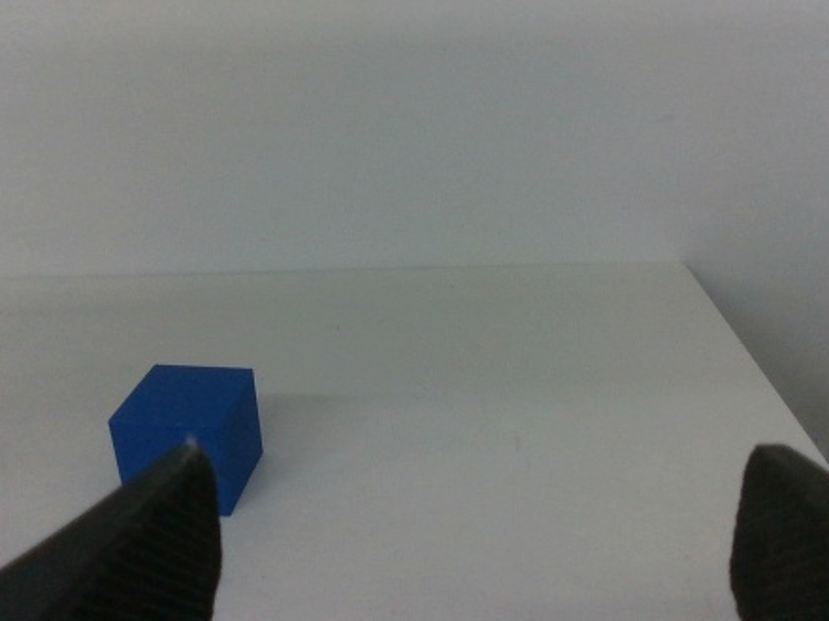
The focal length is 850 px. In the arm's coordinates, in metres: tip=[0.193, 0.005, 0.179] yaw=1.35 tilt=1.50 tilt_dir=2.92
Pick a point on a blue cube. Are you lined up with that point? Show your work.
Blue cube: pixel (187, 403)
Spot straight below the gripper: below the image
Offset right in the image: about -0.119 m
Offset up in the image: about 0.239 m
Image right, in the arm's axes = (cos(yaw), sin(yaw)) = (cos(1.35), sin(1.35)) = (0.219, 0.976)
Image up, in the arm's axes = (-sin(yaw), cos(yaw)) = (-0.976, 0.219)
Move = offset right * image right + offset up * image up = -0.119 * (0.219, 0.976) + 0.239 * (-0.976, 0.219) = (-0.259, -0.064) m
Goal = tip + move = (0.193, 0.005) + (-0.259, -0.064) = (-0.066, -0.059) m
Distance to move = sqrt((-0.259)^2 + (-0.064)^2) = 0.267 m
Lined up (within 0.02 m)? 0.267 >= 0.02, so no
